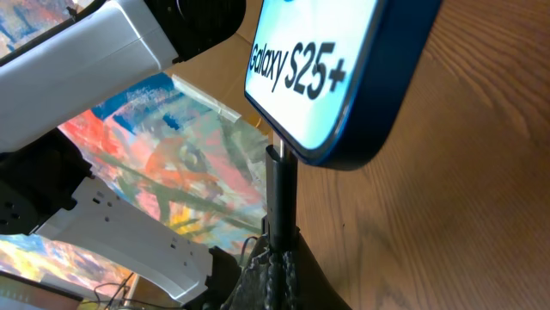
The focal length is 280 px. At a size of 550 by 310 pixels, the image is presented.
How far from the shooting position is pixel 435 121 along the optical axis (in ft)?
1.276

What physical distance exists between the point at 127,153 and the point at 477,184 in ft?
3.302

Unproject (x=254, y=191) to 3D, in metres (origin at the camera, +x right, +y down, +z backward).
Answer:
(-0.070, 0.151, -1.110)

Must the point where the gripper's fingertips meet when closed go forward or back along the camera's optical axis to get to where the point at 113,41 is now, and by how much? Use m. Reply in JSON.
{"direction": "forward", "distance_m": 0.093}

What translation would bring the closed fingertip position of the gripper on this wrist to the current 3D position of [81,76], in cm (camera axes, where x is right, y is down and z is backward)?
(-13.6, -9.0, -10.2)

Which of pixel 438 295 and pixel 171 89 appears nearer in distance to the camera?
pixel 438 295

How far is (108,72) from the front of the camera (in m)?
0.199

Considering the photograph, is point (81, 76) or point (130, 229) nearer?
point (81, 76)

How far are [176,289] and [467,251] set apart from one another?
33.3 cm

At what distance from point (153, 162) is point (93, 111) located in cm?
25.3

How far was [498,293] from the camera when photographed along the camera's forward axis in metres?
0.246

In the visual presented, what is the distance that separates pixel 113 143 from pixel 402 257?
95.1 centimetres

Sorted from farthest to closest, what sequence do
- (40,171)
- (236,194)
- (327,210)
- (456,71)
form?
(236,194)
(327,210)
(456,71)
(40,171)

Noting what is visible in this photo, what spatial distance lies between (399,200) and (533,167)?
0.145 m

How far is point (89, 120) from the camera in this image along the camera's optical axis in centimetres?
89.6

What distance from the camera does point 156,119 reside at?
900 millimetres

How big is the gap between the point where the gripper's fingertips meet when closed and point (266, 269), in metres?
0.023

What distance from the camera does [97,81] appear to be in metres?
0.202

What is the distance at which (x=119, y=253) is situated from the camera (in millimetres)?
308

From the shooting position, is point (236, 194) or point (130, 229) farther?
point (236, 194)

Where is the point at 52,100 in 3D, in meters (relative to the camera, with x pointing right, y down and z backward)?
(-0.162, -0.039, -0.204)

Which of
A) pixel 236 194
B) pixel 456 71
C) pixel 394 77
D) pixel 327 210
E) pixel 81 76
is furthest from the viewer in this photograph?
pixel 236 194

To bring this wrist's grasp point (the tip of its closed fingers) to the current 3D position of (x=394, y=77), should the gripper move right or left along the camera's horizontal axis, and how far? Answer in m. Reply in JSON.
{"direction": "right", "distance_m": 0.016}

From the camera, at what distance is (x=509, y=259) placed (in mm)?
251

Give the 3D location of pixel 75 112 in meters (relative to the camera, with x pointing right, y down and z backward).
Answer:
(-0.154, -0.032, -0.216)

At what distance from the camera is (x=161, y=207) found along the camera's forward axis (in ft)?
3.852

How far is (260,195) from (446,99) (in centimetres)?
82.8
